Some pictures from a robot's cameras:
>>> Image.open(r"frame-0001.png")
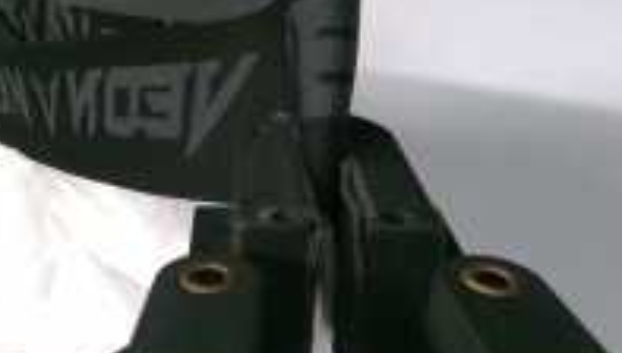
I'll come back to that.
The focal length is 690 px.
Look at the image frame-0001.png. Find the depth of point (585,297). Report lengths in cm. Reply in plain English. Roughly 24.0 centimeters.
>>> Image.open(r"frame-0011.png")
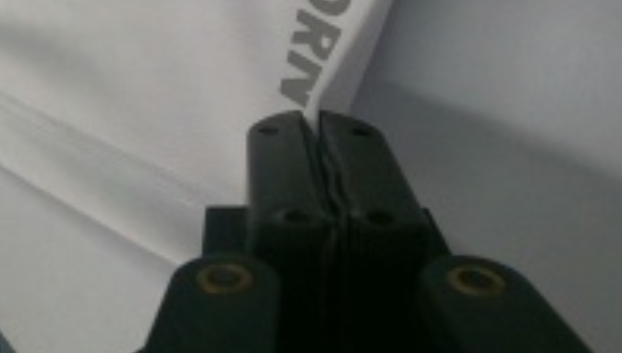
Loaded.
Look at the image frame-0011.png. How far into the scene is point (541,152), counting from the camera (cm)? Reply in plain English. Roughly 10.7 centimeters from the viewpoint.
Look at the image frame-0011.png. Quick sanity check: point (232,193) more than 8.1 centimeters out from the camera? yes
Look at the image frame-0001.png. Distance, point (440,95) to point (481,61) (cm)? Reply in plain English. The distance is about 2.4 centimeters.
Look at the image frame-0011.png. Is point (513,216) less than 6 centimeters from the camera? no
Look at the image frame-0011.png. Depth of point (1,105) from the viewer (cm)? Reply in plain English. I'd say 18.4 centimeters.
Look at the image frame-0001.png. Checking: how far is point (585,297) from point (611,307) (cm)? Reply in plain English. approx 0.8 centimeters
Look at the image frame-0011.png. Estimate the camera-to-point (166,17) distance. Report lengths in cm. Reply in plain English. 16.0 centimeters from the camera.
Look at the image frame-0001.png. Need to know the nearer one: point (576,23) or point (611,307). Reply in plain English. Point (611,307) is in front.
